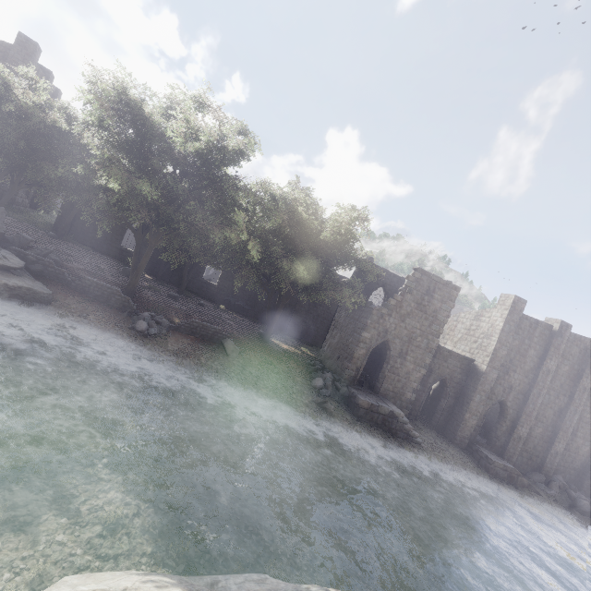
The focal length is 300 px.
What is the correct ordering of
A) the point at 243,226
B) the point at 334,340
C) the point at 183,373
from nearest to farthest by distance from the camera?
the point at 183,373 < the point at 243,226 < the point at 334,340

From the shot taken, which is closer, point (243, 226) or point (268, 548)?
point (268, 548)

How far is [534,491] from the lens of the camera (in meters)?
22.5

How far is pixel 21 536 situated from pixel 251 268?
1646 centimetres

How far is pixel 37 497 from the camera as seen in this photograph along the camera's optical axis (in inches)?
258

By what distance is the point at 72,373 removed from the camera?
34.8 feet

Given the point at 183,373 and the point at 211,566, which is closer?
the point at 211,566

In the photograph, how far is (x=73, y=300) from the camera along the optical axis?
14.3 m

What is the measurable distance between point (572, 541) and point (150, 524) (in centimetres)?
2557

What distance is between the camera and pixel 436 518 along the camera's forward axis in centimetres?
1331

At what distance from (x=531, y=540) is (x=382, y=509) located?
10924 millimetres

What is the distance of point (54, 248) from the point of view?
19453 millimetres

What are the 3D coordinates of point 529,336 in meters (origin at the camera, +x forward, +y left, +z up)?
(24.16, -19.14, -3.36)

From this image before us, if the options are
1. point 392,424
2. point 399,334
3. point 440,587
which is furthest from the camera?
point 399,334

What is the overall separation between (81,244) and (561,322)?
4215cm

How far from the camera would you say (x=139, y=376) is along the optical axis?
477 inches

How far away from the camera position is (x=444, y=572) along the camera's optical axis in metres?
10.2

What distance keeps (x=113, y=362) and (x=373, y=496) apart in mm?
12248

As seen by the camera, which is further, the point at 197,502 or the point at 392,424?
the point at 392,424

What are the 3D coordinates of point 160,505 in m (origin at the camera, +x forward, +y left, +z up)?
(7.67, 3.51, -5.45)

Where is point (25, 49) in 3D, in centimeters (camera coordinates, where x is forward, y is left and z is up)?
(2444, 2234, 2035)

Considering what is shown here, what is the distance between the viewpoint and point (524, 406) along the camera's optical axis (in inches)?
952

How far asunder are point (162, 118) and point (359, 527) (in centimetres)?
2049
